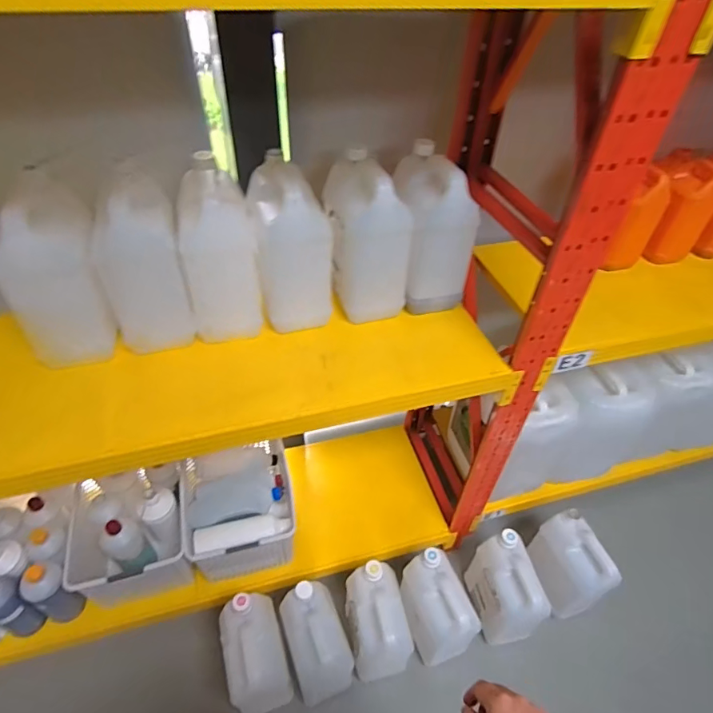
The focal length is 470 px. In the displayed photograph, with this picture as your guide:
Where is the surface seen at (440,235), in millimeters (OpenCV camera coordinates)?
(155, -224, 868)

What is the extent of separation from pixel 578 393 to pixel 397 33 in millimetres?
964

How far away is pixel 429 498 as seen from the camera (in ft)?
4.750

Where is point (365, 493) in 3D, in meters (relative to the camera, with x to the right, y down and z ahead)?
(0.029, 0.430, 1.472)

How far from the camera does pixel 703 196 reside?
1.051 metres

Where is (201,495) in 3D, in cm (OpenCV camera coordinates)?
(-42.4, 37.8, 127.9)

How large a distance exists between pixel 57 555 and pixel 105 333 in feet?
1.975

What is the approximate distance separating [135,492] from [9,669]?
1.780ft

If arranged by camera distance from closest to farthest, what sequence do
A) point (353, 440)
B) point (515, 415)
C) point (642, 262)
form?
point (515, 415) < point (642, 262) < point (353, 440)

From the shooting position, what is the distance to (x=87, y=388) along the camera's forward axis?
32.75 inches

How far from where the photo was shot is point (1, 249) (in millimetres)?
690

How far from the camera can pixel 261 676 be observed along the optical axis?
3.293ft

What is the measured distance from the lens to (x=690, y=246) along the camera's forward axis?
3.791 feet

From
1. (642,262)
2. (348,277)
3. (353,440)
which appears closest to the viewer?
(348,277)

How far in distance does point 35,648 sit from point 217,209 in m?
1.229

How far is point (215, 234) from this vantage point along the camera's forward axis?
0.752 m

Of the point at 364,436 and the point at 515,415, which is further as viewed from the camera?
the point at 364,436

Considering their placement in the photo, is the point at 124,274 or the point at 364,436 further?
the point at 364,436

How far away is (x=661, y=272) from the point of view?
112.7 cm

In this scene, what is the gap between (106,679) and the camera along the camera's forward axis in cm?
127.9

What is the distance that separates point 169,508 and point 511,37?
129.6 centimetres

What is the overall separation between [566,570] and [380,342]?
83.9cm

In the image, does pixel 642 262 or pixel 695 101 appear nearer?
pixel 642 262
